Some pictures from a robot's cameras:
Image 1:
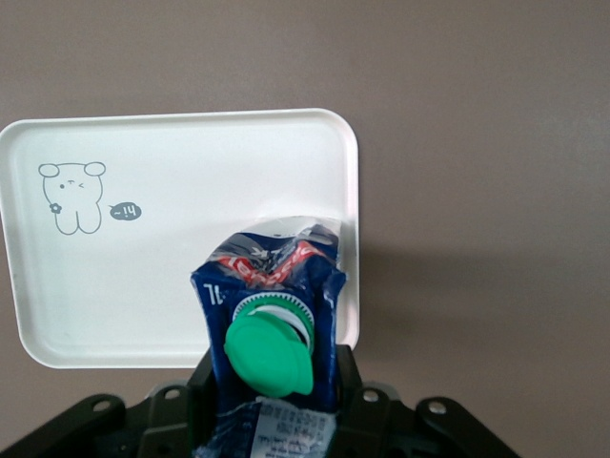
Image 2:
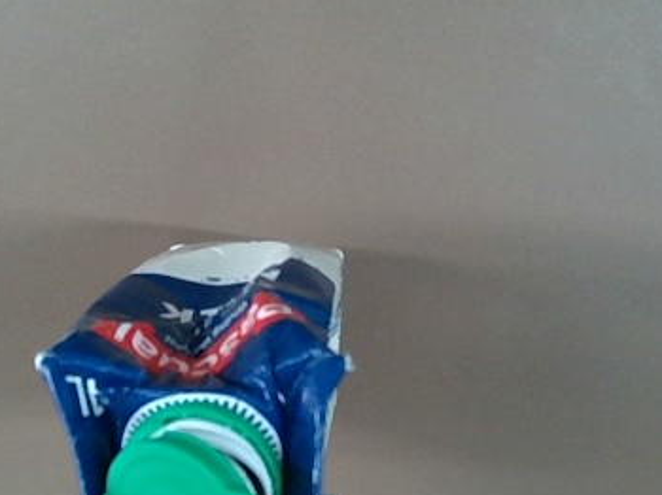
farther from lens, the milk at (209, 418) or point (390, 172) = point (390, 172)
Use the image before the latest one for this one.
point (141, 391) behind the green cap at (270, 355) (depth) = 9 inches
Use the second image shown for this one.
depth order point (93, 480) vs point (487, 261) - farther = point (487, 261)
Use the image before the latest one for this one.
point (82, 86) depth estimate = 12 inches
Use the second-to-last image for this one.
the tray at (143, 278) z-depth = 13 inches
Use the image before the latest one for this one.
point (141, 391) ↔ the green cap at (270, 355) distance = 11 inches
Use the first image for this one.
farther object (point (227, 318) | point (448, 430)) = point (227, 318)
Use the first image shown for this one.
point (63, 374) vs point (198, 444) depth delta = 9 inches
